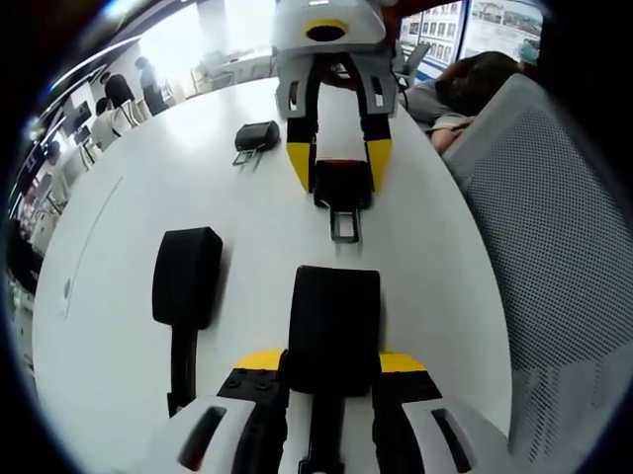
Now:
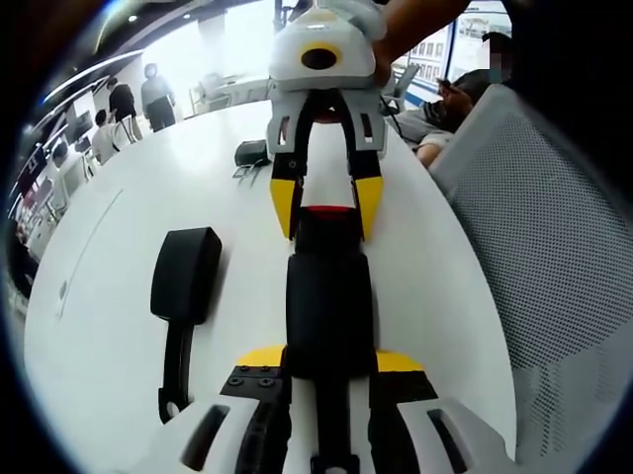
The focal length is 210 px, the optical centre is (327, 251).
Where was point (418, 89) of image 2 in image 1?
[429, 67]
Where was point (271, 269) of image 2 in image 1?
[275, 268]
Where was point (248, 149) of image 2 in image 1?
[250, 133]
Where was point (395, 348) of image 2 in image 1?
[399, 349]
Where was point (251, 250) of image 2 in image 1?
[254, 246]
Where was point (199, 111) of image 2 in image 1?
[201, 90]
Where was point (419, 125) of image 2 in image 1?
[432, 106]
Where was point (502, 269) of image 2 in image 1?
[514, 270]
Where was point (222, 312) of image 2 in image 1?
[225, 317]
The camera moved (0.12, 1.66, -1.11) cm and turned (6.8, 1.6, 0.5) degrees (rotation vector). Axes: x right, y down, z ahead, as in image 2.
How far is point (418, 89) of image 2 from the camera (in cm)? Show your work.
Match in image 1: (429, 67)
Lens distortion: too large to triangulate
Estimated depth ≈ 183.0 cm
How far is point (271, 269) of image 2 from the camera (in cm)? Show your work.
Match in image 1: (275, 268)
Lens distortion: small
Corrected for the turn = (275, 268) rotated by (-6.8, -1.6, -0.5) degrees = (268, 294)
Parallax in y = 294 - 269 = 25 px
Pixels from centre = 294 - 251 = 43 px
Depth = (focal length · move down - pixels from centre · move ahead) / parallax = (210 · 1.66 - 43 · (-1.11)) / 25 = (348.6 - (-47.73)) / 25 = 396.33 / 25 = 15.9 cm
